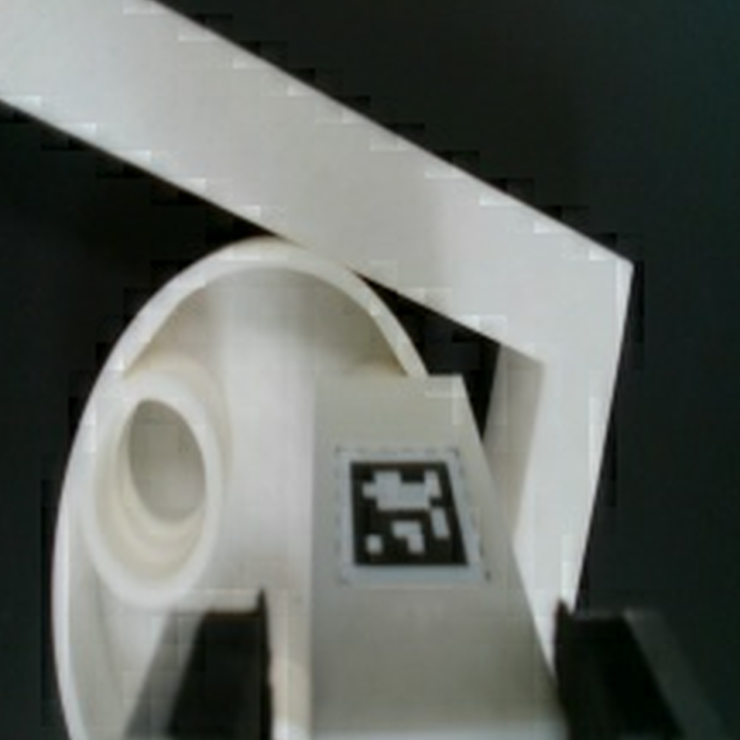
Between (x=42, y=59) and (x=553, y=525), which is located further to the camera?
(x=553, y=525)

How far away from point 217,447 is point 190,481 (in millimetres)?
27

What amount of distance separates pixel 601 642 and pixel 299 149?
87mm

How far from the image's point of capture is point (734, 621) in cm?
19.6

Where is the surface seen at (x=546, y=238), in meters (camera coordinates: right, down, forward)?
(0.045, -0.019, 0.139)

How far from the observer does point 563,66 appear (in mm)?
166

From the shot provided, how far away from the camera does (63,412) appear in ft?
0.503

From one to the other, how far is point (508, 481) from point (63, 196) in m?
0.130

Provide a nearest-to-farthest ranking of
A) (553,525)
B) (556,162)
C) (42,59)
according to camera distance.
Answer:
(42,59) < (553,525) < (556,162)

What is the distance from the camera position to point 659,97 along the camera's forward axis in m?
0.172

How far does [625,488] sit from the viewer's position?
0.184 meters

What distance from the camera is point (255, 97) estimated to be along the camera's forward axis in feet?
0.405

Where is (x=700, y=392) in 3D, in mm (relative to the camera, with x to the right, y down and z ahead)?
(113, 4, 185)

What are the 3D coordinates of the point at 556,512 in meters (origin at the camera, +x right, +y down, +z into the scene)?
(0.051, 0.022, 0.147)

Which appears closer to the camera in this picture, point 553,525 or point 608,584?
point 553,525

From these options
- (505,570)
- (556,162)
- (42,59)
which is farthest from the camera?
(556,162)

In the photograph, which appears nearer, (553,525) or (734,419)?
(553,525)

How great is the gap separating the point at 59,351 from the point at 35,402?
11 mm

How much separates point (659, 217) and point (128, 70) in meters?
0.158

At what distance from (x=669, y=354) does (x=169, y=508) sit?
0.530ft

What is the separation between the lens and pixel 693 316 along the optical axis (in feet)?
0.596

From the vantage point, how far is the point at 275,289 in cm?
14.7

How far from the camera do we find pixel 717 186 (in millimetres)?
178
